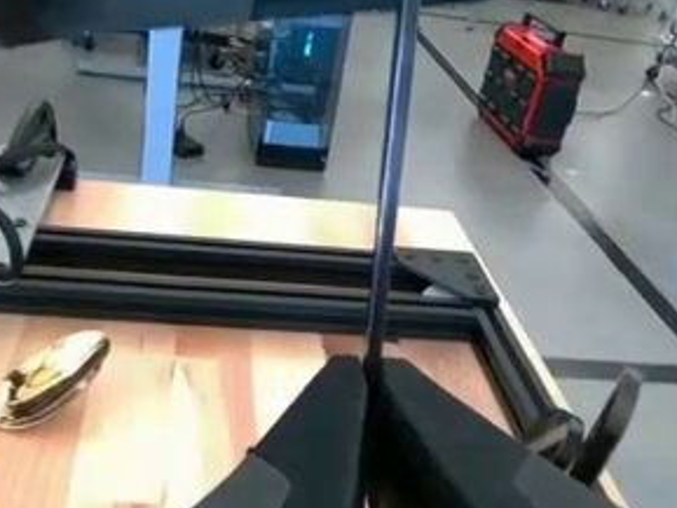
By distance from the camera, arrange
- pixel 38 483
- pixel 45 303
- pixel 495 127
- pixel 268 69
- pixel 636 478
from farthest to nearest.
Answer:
1. pixel 495 127
2. pixel 268 69
3. pixel 636 478
4. pixel 45 303
5. pixel 38 483

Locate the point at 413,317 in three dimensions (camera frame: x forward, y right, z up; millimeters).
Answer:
(485, 46, -40)

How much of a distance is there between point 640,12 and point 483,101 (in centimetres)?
272.1

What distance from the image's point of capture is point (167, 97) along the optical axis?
6.613 ft

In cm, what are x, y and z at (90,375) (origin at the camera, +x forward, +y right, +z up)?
(36.9, -12.3, -6.0)

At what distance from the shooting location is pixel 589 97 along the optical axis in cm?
380.6

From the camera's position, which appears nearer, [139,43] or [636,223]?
[636,223]

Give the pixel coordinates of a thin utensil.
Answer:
(394,101)

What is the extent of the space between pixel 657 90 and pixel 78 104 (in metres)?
2.860

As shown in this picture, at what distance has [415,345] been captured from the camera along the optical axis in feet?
1.577

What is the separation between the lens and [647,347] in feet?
6.370

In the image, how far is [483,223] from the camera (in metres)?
2.419

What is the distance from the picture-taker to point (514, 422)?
43.0 cm

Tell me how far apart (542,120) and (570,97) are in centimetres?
12.8

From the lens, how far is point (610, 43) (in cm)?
468.5

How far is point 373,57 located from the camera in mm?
3851

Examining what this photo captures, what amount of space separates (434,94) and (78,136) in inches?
67.39

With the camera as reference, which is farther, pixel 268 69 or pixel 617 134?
pixel 617 134
